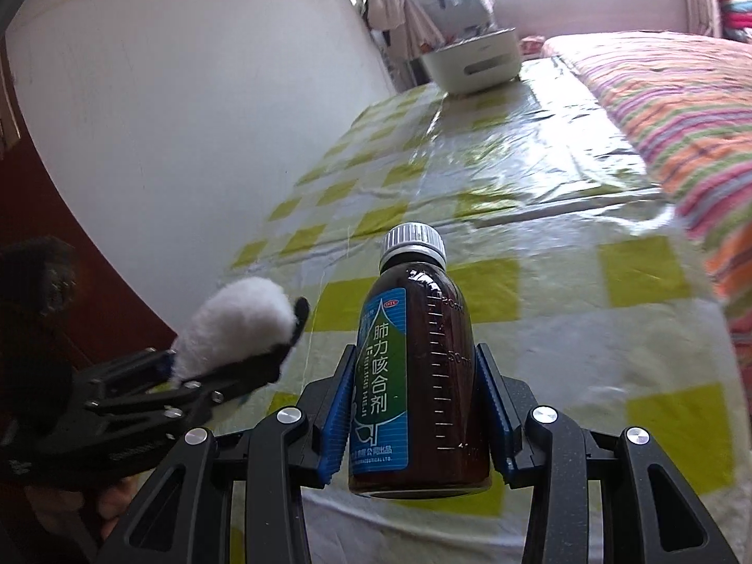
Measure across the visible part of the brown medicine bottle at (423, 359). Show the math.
True size: about 3.8 cm
Endpoints: (355, 361), (476, 359)
Size in the image = sqrt((476 - 355)^2 + (361 - 359)^2) = 121 px
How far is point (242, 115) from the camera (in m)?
0.65
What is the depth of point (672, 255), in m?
0.16
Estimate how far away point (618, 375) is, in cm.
13.2
